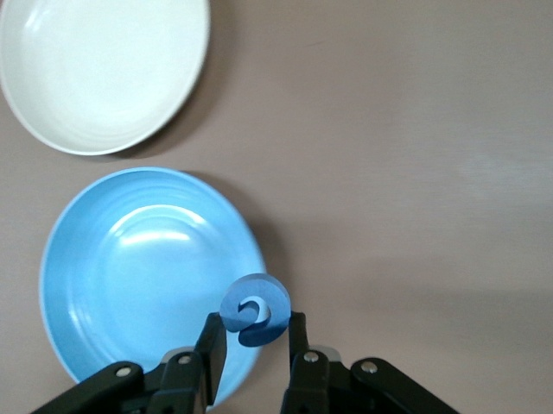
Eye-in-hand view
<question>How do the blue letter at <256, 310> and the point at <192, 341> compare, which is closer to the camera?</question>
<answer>That would be the blue letter at <256, 310>.</answer>
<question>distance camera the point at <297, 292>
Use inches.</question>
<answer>The depth is 10.4 inches.</answer>
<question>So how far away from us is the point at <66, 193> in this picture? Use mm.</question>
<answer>About 313 millimetres from the camera.</answer>
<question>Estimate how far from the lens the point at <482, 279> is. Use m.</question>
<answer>0.235 metres from the camera.</answer>
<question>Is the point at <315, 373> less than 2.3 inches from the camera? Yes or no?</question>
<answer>No.</answer>
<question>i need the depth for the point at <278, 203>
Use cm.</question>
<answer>About 26.8 centimetres from the camera.</answer>
